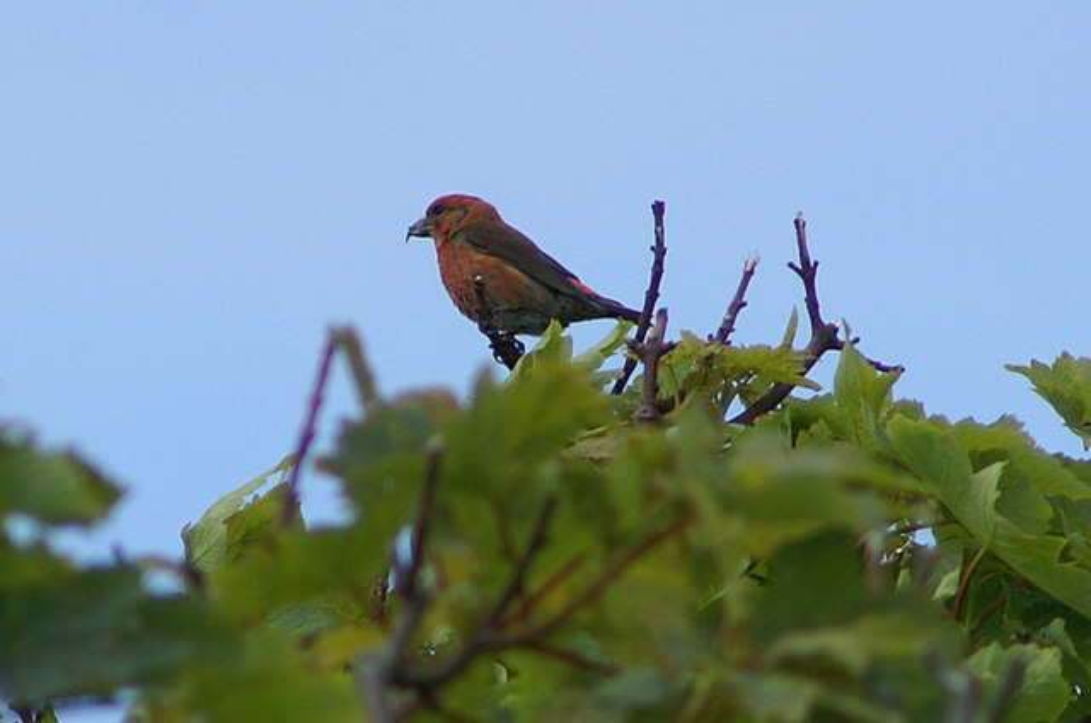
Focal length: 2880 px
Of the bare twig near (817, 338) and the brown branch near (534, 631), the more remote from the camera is the bare twig.
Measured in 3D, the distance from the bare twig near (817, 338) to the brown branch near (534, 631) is 58.9cm.
